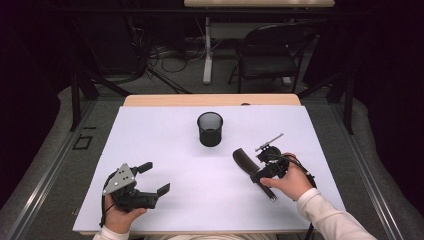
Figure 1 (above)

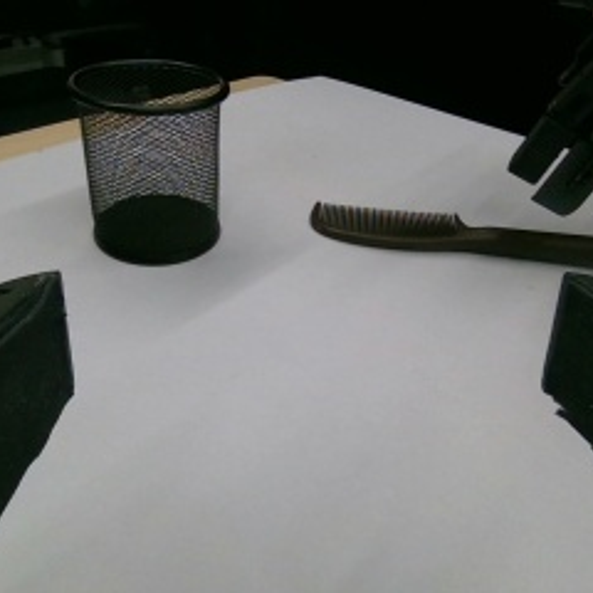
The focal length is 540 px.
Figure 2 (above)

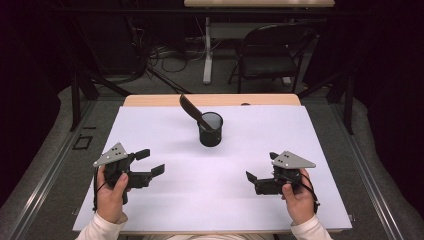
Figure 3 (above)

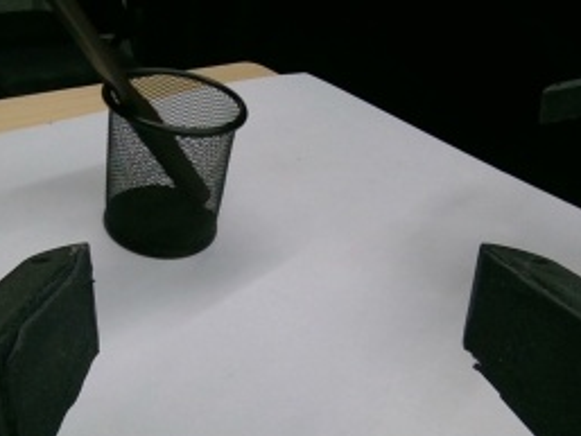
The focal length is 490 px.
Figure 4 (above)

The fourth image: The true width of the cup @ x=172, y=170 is 7.6 cm.
